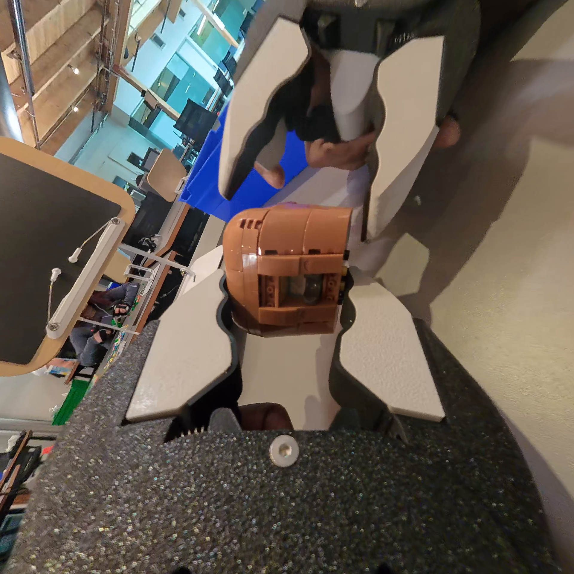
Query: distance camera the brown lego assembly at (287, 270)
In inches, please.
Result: 3.8 inches
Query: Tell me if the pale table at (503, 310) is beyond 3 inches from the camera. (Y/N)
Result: Y
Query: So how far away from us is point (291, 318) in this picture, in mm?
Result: 108 millimetres
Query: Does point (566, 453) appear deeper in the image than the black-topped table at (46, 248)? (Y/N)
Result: N
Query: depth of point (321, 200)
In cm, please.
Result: 26.6 centimetres
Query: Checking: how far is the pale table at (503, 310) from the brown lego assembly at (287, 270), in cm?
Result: 10.2 centimetres
